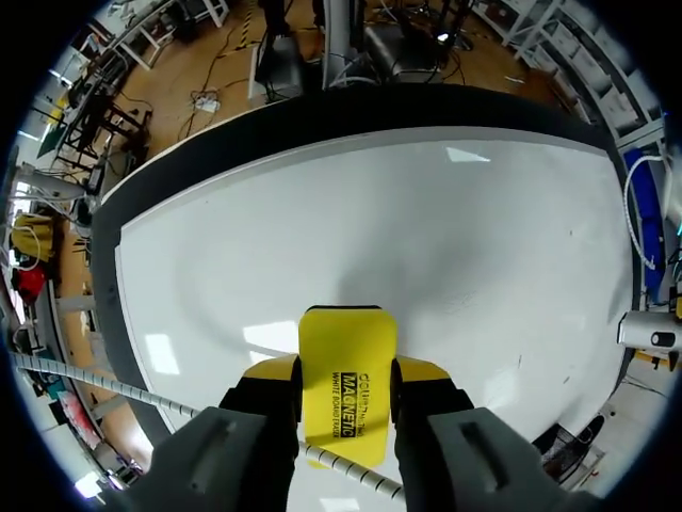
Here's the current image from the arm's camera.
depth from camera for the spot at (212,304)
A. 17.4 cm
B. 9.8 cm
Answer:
A
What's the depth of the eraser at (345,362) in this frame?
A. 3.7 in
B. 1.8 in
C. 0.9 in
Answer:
A
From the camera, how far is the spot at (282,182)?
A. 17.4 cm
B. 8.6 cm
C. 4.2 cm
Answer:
A
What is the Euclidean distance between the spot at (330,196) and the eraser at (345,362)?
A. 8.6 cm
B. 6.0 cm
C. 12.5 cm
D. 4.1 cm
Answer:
C
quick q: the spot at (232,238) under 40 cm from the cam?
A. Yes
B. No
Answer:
A
